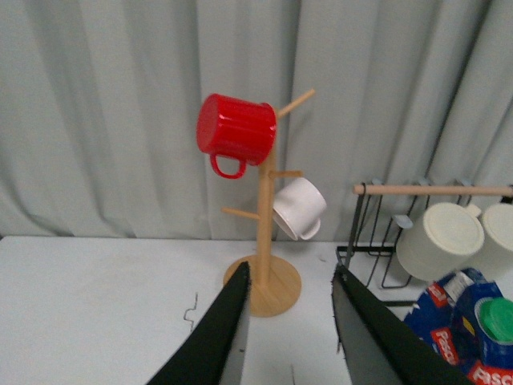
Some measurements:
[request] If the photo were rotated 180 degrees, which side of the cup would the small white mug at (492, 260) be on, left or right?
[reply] Left
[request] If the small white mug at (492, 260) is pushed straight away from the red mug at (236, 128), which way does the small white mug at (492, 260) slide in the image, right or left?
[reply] Right
